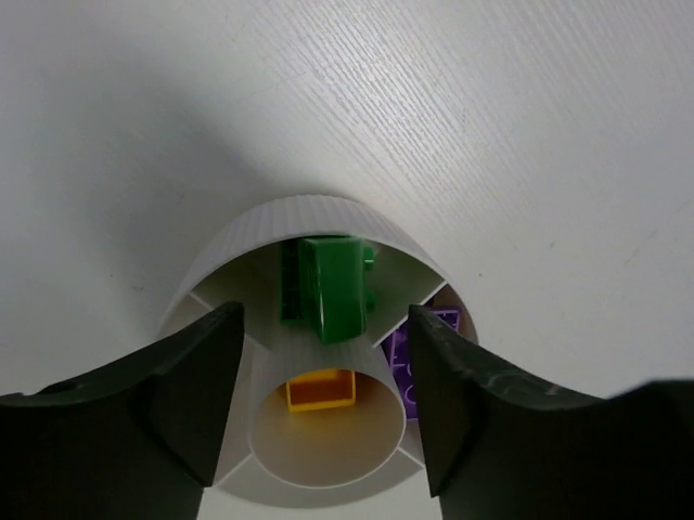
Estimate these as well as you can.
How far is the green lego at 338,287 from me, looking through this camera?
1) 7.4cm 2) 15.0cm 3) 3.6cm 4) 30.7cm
2
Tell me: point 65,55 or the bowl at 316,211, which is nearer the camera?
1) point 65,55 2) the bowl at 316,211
2
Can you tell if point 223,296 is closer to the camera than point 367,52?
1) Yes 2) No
1
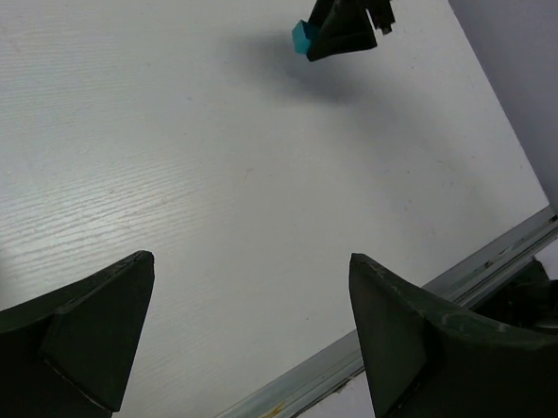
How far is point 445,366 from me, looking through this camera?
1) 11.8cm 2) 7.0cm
2
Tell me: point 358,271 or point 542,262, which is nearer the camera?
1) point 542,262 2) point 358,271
2
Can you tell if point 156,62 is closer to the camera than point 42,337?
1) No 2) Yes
1
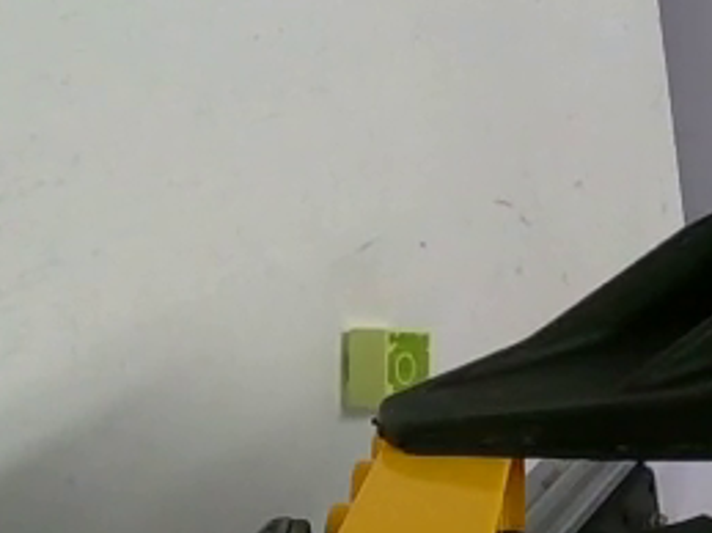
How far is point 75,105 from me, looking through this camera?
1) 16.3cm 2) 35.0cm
2
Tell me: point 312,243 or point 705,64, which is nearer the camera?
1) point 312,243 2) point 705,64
1
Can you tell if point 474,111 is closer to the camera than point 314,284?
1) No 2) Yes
1
